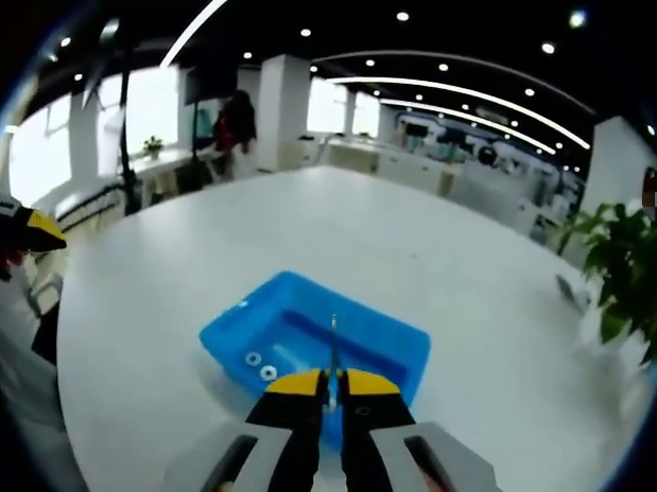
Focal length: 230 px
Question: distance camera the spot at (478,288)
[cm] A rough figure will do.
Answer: 33 cm

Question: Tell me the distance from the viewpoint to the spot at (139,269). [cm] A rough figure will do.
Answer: 28 cm

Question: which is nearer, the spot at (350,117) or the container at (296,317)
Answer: the container at (296,317)

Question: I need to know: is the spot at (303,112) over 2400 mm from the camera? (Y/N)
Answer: Y

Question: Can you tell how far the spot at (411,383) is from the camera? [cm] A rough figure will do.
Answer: 14 cm

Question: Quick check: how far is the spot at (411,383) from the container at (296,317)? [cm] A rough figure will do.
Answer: 15 cm

